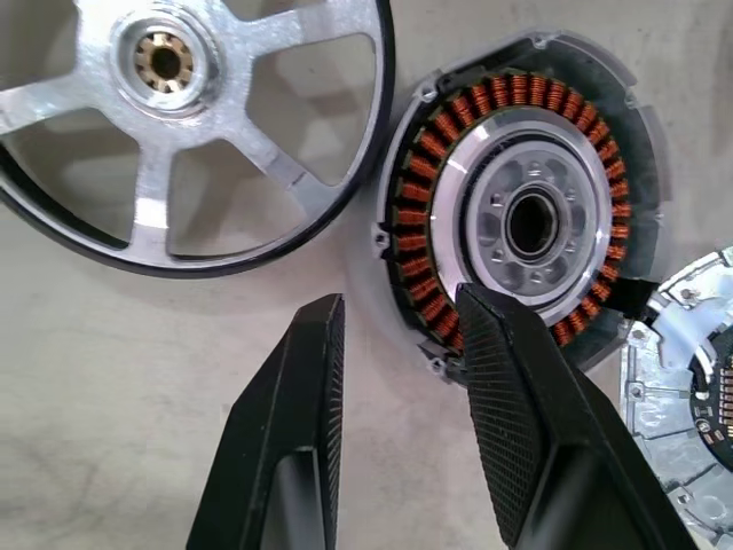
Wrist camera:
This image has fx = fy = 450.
Input: The point at (631,125) or the point at (159,438), farther from camera?
Output: the point at (631,125)
Input: So how far is the point at (337,143) from the point at (159,438)?
Output: 9.5 centimetres
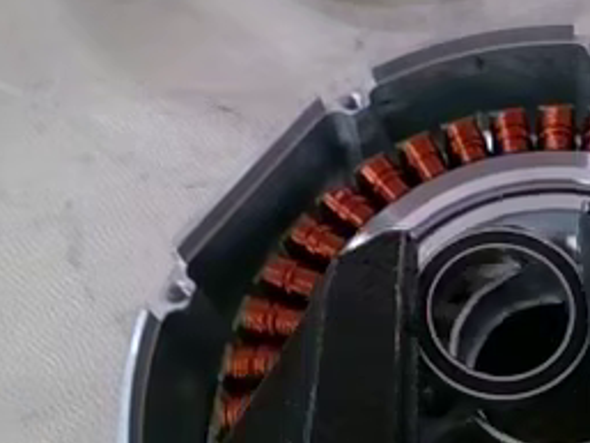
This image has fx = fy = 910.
Input: The point at (40,249) or the point at (457,308), farther from camera?
Output: the point at (40,249)
Input: So how far is the point at (1,372) from the point at (207,439)?
Output: 5.5 centimetres
